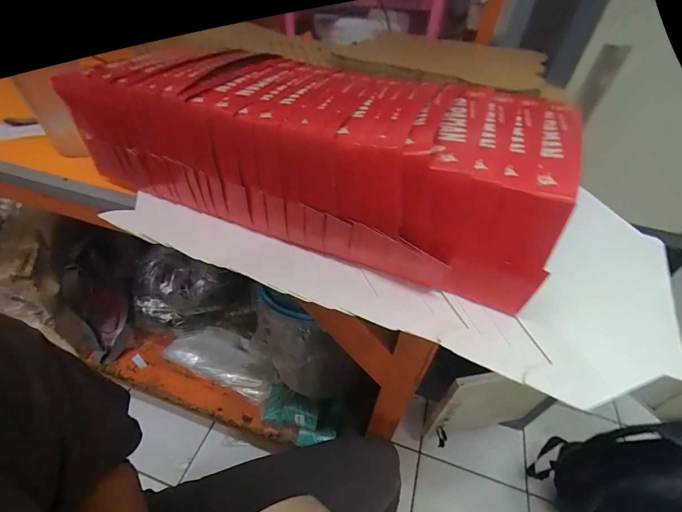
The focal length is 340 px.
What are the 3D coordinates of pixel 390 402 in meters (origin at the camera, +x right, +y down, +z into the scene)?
(0.075, 0.220, 0.510)

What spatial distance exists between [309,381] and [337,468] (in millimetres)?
208

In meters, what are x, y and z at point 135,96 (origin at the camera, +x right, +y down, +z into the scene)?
(-0.182, -0.141, 0.301)

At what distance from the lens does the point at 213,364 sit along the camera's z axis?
86.0 centimetres

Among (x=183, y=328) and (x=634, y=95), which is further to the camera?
(x=183, y=328)

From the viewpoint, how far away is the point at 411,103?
297mm

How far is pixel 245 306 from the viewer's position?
866mm

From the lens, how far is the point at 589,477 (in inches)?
28.76

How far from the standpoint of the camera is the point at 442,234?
258mm

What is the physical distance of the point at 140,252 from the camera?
0.840m

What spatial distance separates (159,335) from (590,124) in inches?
39.65

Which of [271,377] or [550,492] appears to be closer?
[271,377]

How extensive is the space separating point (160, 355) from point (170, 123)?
74.6 cm

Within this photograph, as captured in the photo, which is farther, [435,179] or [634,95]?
[634,95]

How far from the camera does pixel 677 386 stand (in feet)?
2.032

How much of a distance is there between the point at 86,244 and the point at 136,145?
658 mm

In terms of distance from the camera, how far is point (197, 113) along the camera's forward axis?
0.299m

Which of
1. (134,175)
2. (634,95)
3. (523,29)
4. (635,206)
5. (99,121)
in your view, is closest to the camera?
(99,121)

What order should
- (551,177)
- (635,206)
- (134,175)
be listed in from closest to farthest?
(551,177) < (134,175) < (635,206)

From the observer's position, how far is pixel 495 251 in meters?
0.246

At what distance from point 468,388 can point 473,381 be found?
0.086 feet

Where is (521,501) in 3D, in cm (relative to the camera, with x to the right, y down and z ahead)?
(47.9, 65.0, 90.0)

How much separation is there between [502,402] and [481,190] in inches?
30.70
